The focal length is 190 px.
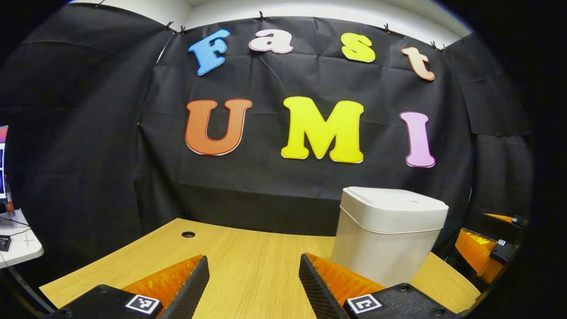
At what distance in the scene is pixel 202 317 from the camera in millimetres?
214

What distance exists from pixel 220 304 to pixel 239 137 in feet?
2.15

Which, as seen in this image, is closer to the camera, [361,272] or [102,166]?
[361,272]

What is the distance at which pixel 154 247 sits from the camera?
1.422 feet

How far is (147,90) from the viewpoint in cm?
71.9

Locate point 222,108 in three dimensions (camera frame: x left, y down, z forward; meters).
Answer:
(0.248, -0.249, 0.753)

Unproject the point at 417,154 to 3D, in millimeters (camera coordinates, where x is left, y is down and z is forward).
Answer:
(-607, -49, 707)

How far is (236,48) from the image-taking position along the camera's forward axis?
0.78m

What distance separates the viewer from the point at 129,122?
646mm

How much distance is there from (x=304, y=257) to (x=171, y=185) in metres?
0.76

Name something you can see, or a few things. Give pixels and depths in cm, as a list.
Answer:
- garbage bin (385,235): 24.9 cm

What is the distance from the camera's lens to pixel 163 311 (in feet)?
0.16

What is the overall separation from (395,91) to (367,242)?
0.81 metres

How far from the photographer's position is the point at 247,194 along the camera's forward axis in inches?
28.47

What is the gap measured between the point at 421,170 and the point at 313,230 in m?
0.58

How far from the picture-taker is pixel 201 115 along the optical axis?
0.74m

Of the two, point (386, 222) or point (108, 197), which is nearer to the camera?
point (386, 222)
